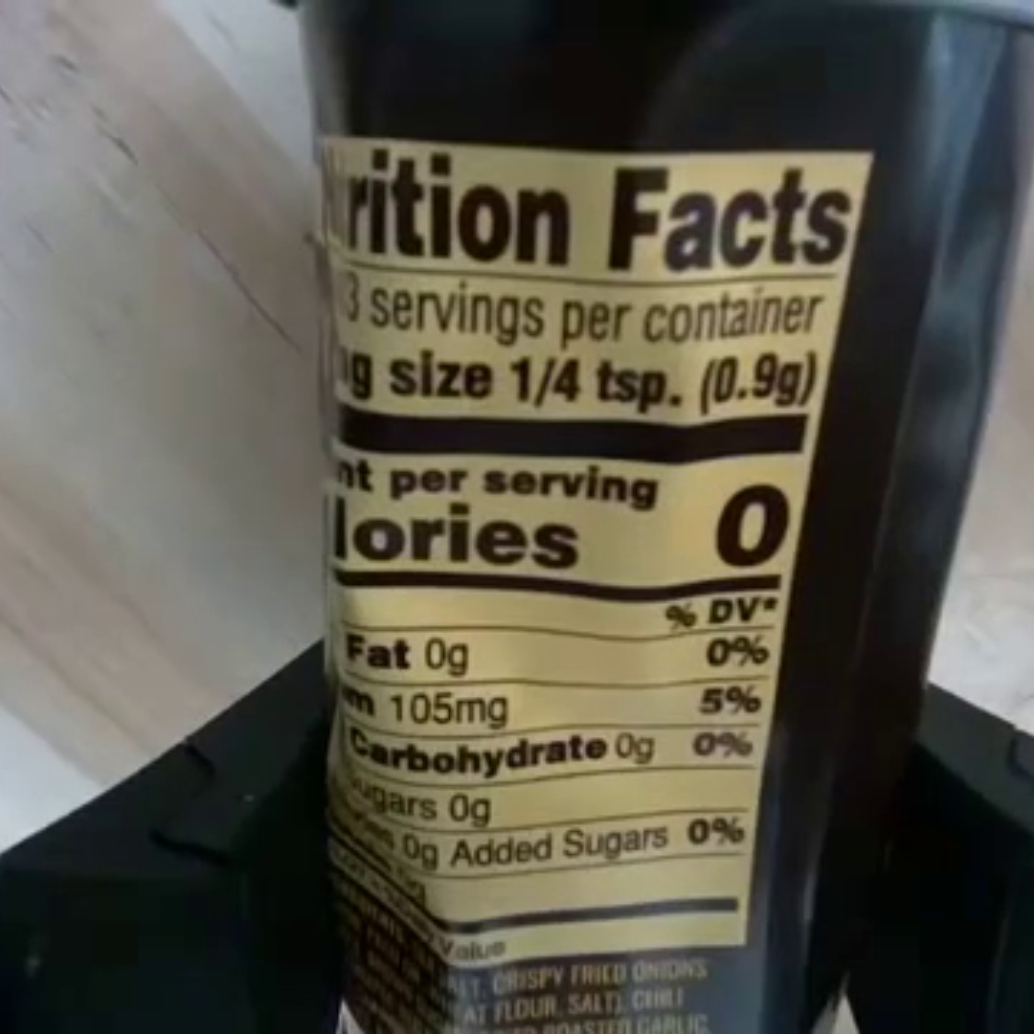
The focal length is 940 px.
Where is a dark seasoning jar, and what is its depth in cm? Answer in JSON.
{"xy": [624, 170], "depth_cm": 5.1}
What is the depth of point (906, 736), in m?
0.070
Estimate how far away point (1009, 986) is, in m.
0.061
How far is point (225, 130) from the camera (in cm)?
9.2
